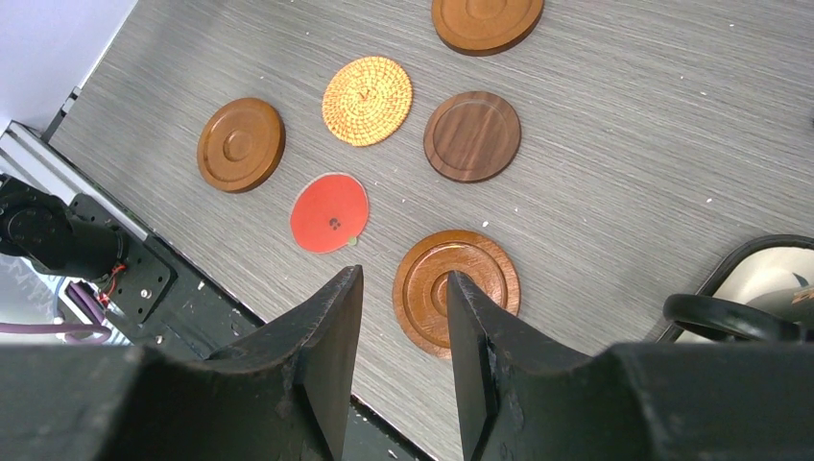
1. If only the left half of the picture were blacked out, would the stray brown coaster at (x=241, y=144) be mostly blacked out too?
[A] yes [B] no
A
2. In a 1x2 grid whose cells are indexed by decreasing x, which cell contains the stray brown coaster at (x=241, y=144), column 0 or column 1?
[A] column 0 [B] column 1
B
